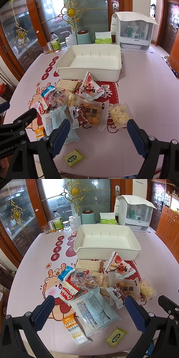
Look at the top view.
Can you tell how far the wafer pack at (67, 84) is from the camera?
0.405 m
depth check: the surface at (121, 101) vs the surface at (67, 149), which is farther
the surface at (121, 101)
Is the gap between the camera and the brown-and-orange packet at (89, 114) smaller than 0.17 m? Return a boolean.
false
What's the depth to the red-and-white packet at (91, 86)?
0.304 m
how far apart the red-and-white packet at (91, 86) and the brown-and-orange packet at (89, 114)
0.094 m
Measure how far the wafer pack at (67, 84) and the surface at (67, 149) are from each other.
0.280 m
